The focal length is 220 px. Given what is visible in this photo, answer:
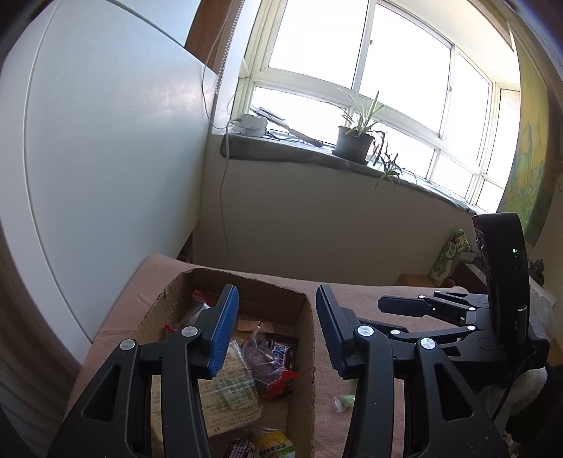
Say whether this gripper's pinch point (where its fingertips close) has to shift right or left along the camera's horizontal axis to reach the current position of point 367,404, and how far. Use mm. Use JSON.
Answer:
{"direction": "right", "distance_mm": 26}

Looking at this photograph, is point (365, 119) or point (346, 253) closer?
point (365, 119)

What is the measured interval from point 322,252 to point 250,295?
1.957ft

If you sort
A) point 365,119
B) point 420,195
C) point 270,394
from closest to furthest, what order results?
point 270,394, point 365,119, point 420,195

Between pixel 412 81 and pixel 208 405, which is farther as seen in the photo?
pixel 412 81

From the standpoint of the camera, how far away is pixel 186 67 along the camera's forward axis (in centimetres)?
31.1

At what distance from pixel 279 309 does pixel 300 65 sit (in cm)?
147.3

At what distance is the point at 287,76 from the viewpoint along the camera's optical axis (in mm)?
1125

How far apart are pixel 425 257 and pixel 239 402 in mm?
1102

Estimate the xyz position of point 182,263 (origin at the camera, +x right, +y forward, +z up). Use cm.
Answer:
(-16.9, 36.0, -5.3)

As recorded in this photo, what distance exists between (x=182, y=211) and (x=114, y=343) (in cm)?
41.5

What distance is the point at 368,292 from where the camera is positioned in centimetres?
38.9

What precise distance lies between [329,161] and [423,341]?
0.687 metres

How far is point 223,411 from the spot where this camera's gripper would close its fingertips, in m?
0.123

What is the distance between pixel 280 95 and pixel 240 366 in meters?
1.452

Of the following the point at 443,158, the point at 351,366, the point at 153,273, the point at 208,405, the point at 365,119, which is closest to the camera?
the point at 351,366

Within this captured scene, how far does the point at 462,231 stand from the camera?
84.3cm

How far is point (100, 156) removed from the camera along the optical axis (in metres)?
0.174

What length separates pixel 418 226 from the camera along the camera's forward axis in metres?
0.822

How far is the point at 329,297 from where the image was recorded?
0.104m

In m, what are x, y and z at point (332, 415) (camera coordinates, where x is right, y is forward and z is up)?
(0.062, 0.173, -0.203)

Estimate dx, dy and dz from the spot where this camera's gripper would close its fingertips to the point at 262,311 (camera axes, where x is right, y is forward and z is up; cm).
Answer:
(-2.0, 15.4, -7.2)

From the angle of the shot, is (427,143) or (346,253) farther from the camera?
(427,143)

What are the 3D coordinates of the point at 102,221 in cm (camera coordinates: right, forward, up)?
(-21.8, 20.6, 1.6)

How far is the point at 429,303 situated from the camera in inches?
6.48

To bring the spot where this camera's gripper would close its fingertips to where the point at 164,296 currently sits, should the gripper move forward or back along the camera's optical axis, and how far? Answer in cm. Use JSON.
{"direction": "forward", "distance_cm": 8.6}

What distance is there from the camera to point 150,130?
277 millimetres
